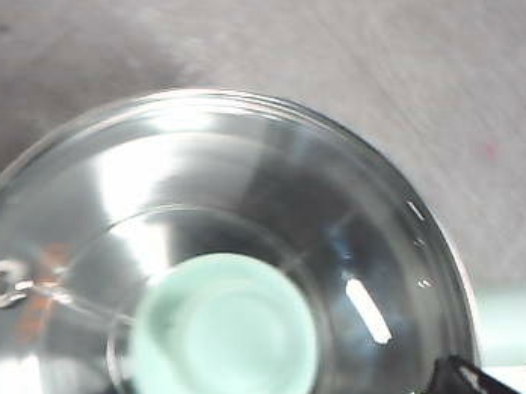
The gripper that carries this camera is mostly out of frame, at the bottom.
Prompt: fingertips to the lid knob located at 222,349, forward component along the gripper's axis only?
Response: around 0.029 metres

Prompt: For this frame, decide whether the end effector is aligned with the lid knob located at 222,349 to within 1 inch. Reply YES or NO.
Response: YES

